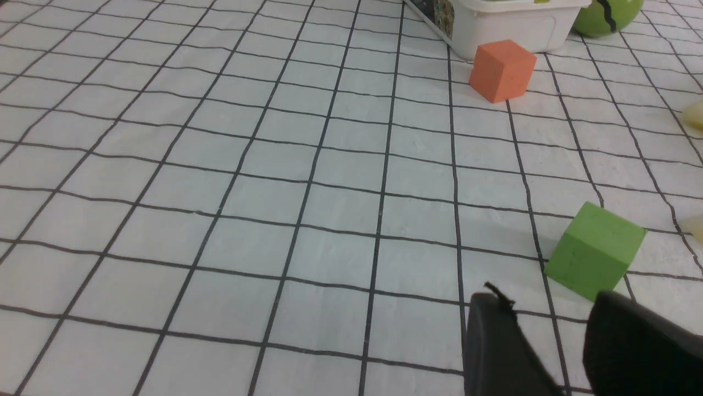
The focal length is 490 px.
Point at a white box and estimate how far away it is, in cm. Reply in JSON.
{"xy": [511, 25], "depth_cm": 43.9}
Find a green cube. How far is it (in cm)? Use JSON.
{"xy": [596, 250], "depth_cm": 25.2}
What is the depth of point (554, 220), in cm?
31.3
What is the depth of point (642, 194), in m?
0.340
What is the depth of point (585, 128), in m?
0.395
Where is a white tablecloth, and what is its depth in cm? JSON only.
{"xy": [247, 192], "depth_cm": 30.5}
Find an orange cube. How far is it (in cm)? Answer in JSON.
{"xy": [502, 69], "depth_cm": 39.1}
